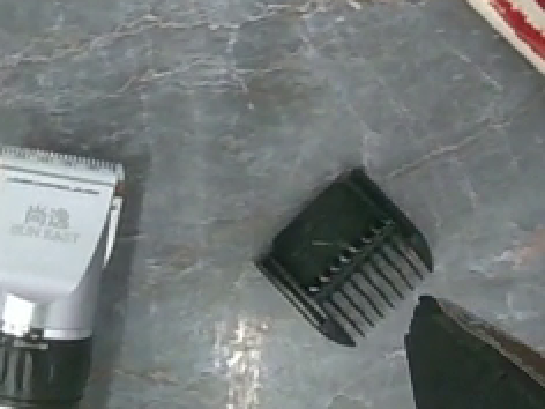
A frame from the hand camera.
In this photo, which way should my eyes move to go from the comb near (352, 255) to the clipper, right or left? Left
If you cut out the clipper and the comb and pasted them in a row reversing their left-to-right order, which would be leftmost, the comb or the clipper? The comb
